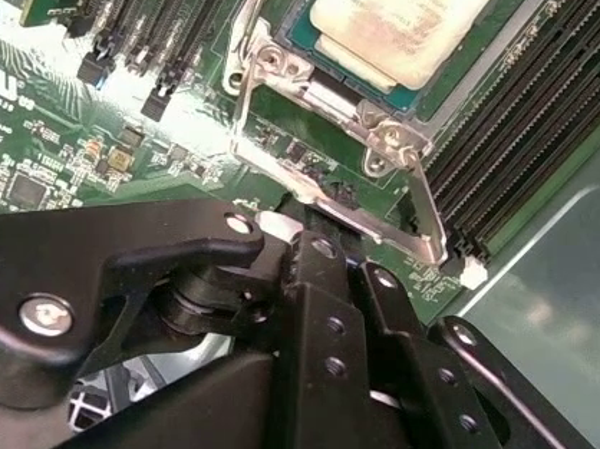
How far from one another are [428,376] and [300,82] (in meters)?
0.113

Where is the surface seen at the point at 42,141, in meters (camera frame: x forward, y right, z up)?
(0.190, -0.087, 0.028)

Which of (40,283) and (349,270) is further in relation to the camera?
(349,270)

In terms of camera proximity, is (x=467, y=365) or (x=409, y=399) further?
(x=467, y=365)

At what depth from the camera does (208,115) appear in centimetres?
18.8

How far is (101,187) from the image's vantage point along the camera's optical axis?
0.656 ft

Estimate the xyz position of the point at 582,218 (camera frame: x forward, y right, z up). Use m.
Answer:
(0.197, 0.096, 0.002)

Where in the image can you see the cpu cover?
(375, 114)

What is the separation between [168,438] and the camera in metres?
0.064

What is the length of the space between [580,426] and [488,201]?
3.23 inches

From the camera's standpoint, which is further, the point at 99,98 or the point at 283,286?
the point at 99,98

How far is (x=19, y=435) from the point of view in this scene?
2.47 inches

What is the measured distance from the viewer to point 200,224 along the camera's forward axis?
0.109 m

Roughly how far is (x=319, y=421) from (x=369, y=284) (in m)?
0.062

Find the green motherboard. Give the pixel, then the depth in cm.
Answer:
(9,88), 18.0 cm

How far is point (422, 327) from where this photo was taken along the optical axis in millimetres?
120

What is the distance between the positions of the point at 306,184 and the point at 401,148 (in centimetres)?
4.9

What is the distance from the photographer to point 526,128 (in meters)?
0.195

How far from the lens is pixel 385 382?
100 millimetres
